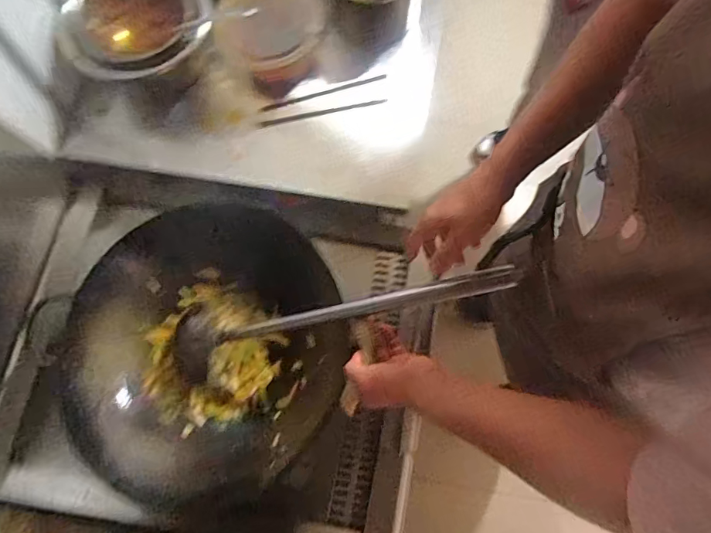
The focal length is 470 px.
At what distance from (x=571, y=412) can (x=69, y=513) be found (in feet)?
2.577

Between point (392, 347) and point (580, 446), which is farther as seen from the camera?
point (392, 347)

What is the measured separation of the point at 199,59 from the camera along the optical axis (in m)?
0.876

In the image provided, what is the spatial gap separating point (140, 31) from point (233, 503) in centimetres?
78.0

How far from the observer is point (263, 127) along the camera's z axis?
83.5 centimetres

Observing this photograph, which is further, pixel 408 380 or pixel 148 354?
pixel 148 354

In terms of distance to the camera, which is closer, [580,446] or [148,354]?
[580,446]

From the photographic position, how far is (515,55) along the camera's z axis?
6.600 ft

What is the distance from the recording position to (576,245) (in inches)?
15.02

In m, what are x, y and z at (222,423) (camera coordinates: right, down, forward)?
(-0.208, 0.248, 0.753)

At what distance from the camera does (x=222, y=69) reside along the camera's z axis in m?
0.893

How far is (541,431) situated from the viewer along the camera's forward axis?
474mm

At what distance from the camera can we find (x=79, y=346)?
74.5cm

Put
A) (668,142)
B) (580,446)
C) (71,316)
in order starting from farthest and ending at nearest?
(71,316), (580,446), (668,142)

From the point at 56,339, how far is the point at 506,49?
1993mm

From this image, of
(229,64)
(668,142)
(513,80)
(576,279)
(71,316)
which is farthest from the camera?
(513,80)

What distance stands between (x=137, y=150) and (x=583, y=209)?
744mm

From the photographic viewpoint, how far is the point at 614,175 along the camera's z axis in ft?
1.092

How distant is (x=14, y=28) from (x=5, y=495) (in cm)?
71.2

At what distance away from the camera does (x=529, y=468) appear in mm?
455

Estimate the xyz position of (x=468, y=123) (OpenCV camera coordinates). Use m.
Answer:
(0.519, -0.652, 2.096)

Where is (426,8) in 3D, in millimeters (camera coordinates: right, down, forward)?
(127, -456, 820)

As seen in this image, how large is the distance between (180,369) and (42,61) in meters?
0.523
